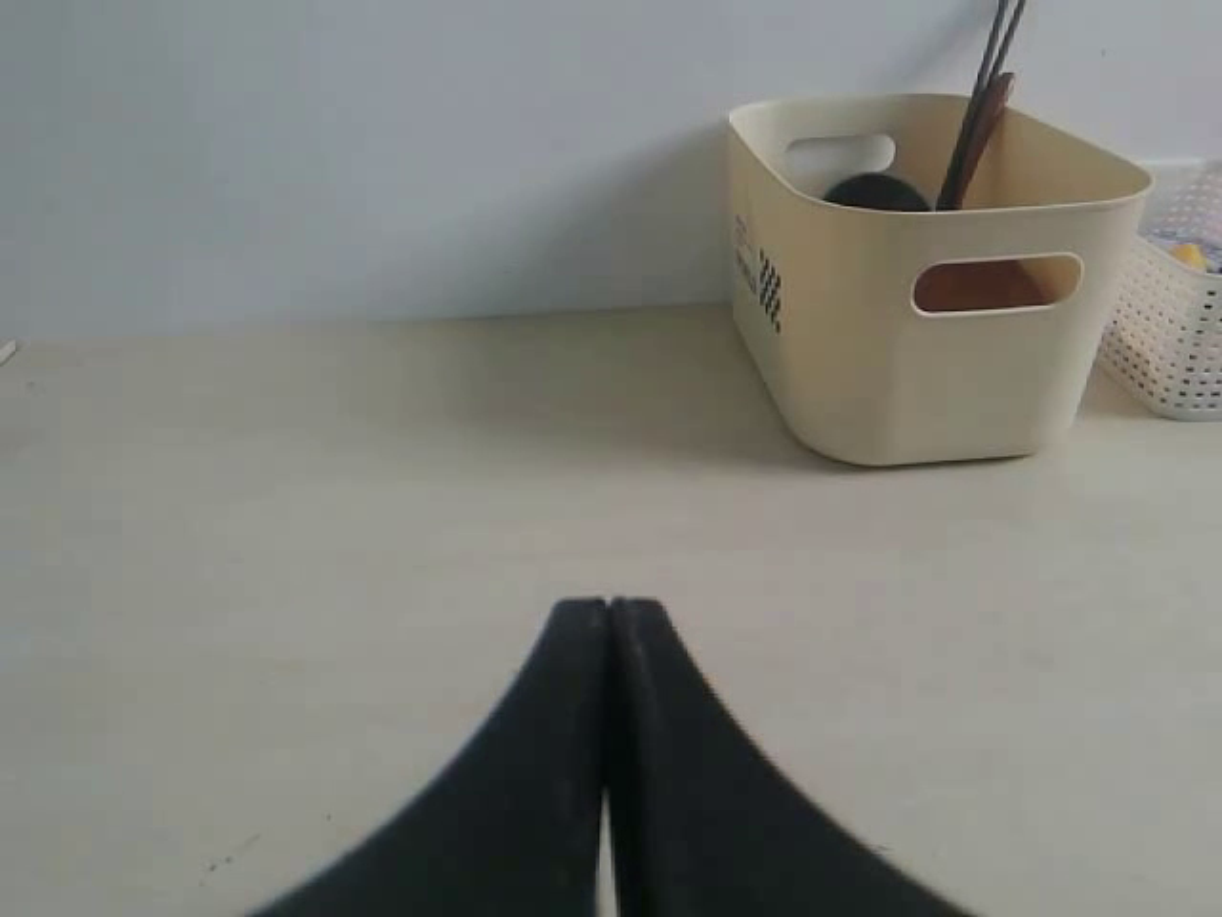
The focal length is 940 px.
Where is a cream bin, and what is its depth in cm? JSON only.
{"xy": [919, 354], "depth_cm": 45.5}
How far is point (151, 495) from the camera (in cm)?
50.3
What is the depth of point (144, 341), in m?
0.68
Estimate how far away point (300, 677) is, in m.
0.38
